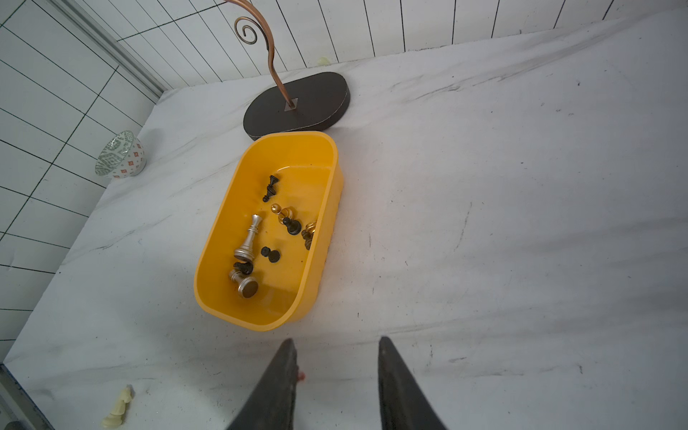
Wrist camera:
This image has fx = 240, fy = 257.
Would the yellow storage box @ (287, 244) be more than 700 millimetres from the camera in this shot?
no
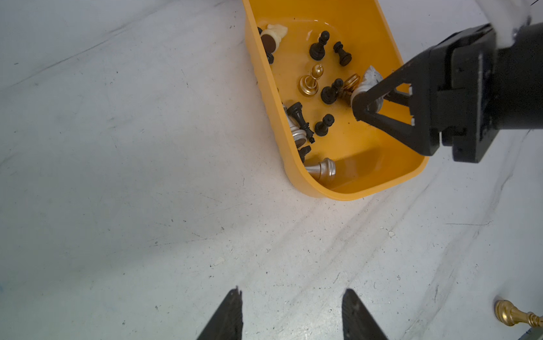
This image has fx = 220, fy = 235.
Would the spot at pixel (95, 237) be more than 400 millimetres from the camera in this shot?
no
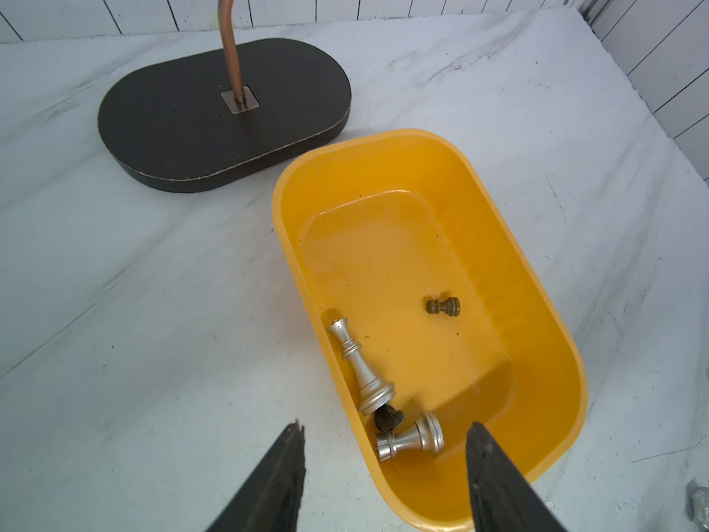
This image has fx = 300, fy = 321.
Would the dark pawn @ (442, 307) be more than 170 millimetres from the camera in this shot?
yes
